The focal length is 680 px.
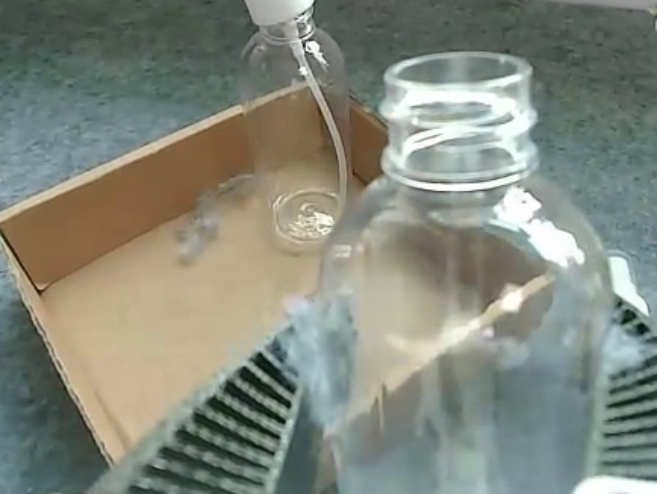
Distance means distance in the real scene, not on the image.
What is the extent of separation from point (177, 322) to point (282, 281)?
0.04 meters

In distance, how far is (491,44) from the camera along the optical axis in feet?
1.33

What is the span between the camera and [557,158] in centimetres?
33.5

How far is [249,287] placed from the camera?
29.2 cm

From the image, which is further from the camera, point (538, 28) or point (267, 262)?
point (538, 28)

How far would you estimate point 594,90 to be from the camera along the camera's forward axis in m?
0.37

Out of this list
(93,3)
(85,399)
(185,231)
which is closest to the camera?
(85,399)

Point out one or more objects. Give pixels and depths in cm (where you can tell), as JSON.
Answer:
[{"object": "clear open-necked bottle", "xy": [459, 285]}, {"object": "cardboard box", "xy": [127, 285], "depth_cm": 29.7}]

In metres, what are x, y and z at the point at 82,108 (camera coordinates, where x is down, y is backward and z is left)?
(-0.077, -0.386, 0.135)

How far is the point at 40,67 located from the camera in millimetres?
416

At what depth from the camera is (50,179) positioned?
1.143 feet

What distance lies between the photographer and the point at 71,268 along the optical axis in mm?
303

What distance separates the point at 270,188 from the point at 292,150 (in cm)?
2.6

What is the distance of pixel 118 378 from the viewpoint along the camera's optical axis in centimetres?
26.8

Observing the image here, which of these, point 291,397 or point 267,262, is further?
point 267,262

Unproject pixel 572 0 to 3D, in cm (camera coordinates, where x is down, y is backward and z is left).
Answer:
(-16.2, -43.3, -16.1)

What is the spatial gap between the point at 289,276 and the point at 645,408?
0.21 metres

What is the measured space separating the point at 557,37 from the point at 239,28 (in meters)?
0.20
